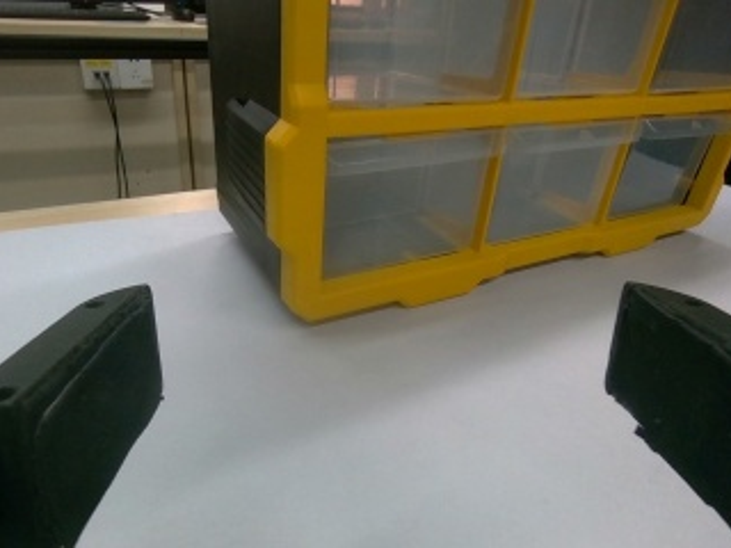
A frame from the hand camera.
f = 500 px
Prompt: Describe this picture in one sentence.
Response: A yellow and black storage unit with clear compartments stands on a white surface, with two dark gripper fingers in the foreground and a wall socket in the background.

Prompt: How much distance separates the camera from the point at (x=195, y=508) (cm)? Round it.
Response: Around 18 cm.

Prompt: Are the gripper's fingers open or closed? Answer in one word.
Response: Open

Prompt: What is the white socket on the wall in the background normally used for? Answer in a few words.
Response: Supplying electrical power

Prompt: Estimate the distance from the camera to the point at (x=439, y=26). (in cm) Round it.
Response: I'd estimate 25 cm.

